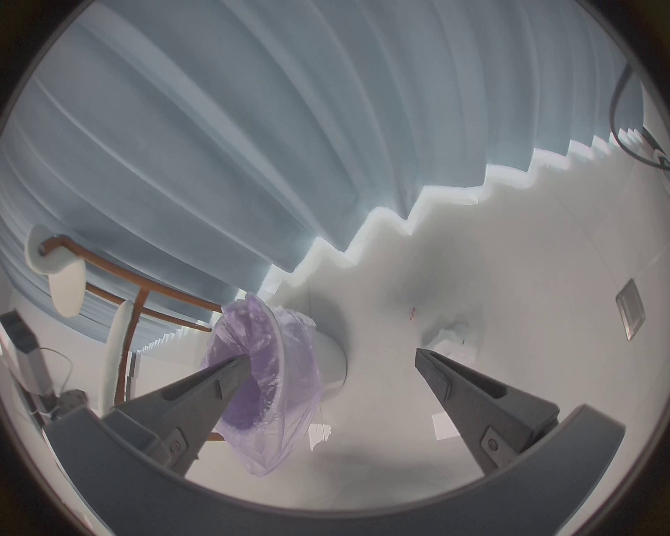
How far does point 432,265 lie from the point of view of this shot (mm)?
390
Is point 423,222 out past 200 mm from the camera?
yep
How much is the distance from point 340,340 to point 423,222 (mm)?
374
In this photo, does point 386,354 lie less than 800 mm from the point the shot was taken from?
yep
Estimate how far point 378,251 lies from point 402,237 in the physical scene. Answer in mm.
73
